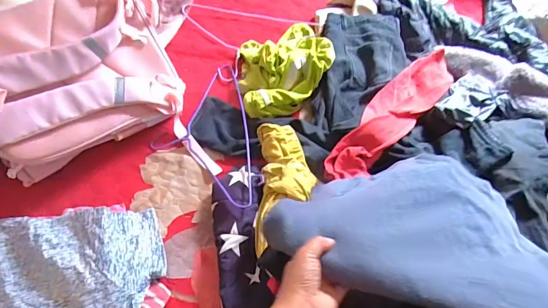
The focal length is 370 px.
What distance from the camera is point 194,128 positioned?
0.874 metres

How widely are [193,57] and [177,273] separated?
544 mm

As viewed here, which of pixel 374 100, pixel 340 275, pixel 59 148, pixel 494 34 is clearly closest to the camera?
pixel 340 275

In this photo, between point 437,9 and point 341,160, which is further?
point 437,9

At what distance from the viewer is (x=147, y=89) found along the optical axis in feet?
2.647

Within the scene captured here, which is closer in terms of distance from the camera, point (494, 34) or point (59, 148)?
point (59, 148)

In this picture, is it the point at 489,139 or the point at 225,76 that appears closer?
the point at 489,139

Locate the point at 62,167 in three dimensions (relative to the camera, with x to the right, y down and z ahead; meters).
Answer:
(-0.463, 0.029, 0.814)

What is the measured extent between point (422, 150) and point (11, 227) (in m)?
0.854

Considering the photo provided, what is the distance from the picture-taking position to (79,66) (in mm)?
739

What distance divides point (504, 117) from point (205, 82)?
715 millimetres

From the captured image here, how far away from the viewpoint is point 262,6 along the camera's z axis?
1.088 metres

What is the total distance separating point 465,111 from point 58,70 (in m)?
0.849

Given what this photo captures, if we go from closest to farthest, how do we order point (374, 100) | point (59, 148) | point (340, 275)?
1. point (340, 275)
2. point (59, 148)
3. point (374, 100)

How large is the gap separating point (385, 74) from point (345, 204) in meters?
0.452

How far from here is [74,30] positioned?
76.7 centimetres

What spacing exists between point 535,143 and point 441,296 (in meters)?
0.553

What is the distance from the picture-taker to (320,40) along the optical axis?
2.944 ft

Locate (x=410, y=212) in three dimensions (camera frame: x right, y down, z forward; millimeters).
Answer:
(183, 79, 500)

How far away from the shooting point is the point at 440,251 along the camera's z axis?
46.3cm

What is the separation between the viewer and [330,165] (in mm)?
746

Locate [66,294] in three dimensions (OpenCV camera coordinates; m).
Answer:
(-0.377, 0.257, 0.677)

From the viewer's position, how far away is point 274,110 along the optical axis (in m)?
0.847
